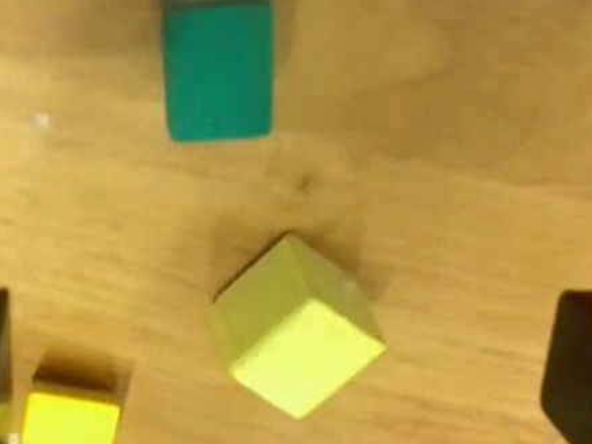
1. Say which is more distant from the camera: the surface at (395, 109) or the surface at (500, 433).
surface at (500, 433)
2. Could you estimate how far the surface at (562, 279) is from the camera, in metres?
0.312
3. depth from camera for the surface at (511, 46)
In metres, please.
0.271
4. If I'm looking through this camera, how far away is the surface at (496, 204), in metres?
0.296
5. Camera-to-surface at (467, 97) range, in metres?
0.277
